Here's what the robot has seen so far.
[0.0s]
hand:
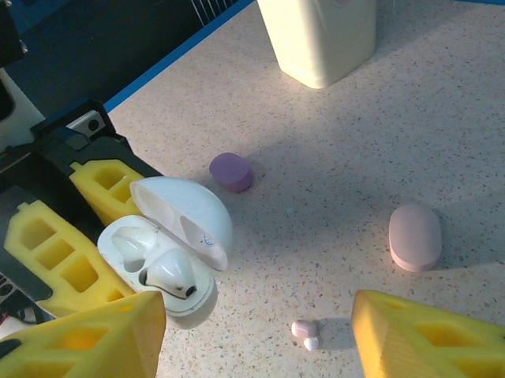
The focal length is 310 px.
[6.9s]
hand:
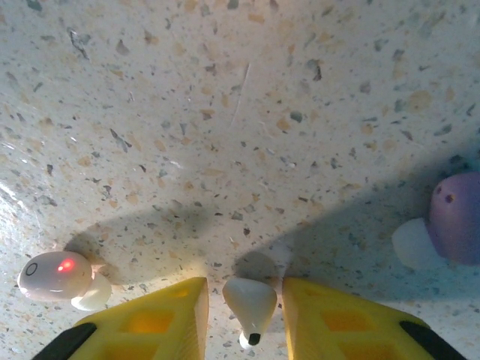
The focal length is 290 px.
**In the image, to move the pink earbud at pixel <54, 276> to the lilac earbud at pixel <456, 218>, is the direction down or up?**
up

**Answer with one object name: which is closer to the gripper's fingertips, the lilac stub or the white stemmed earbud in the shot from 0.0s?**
the white stemmed earbud

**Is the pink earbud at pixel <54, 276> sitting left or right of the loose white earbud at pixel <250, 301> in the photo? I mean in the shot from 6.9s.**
left

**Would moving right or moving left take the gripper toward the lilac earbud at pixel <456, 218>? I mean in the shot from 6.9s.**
right

